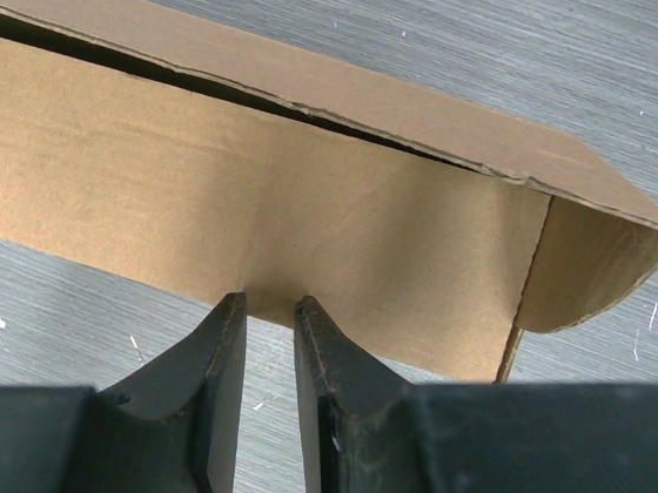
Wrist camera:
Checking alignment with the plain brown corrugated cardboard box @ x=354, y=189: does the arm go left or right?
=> Compared with the jaws, the plain brown corrugated cardboard box @ x=354, y=189 is off to the right.
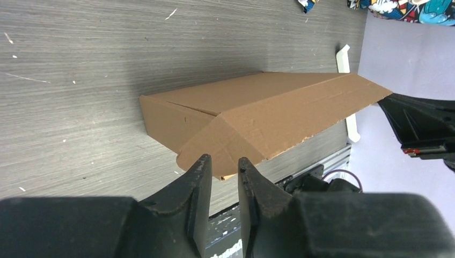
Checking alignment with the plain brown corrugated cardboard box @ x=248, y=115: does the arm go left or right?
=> Compared with the jaws, the plain brown corrugated cardboard box @ x=248, y=115 is off to the right.
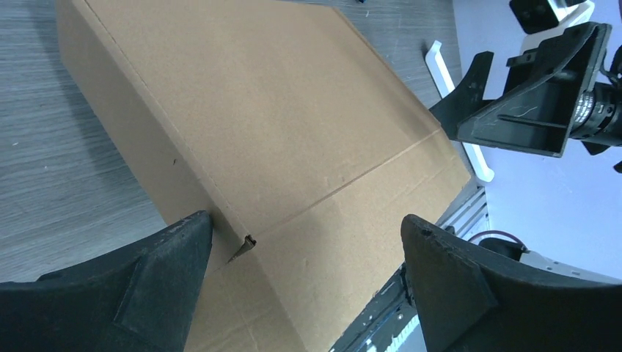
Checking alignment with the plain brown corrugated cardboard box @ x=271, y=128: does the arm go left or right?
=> Compared with the jaws, the plain brown corrugated cardboard box @ x=271, y=128 is off to the left.
